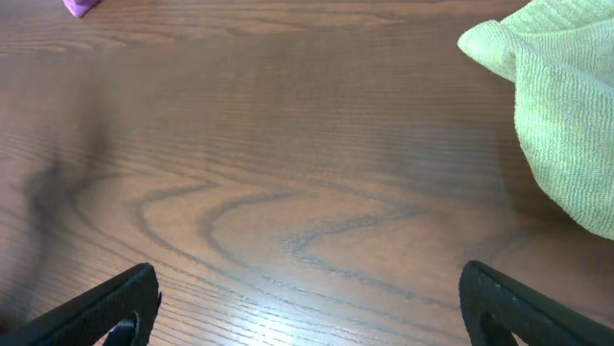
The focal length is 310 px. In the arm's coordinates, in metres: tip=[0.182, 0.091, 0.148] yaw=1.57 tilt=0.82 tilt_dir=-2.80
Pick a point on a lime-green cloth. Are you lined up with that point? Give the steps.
Lime-green cloth: pixel (563, 152)
Going straight down, the gripper lands at: (375, 282)
Offset right in the image ≈ 0.121 m
Offset up in the image ≈ 0.074 m
Image right, in the arm's axes = (cos(yaw), sin(yaw)) = (cos(1.57), sin(1.57)) = (0.001, 1.000)
Image up, in the arm's axes = (-sin(yaw), cos(yaw)) = (-1.000, 0.001)
Move = offset right · image right + offset up · image up = 0.121 · (0.001, 1.000) + 0.074 · (-1.000, 0.001) = (-0.074, 0.121) m
New position = tip + move = (0.182, 0.091) + (-0.074, 0.121) = (0.108, 0.212) m
Length of the move = √((-0.074)² + 0.121²) = 0.142 m
Lined up (within 0.02 m)? 0.142 ≥ 0.02, so no
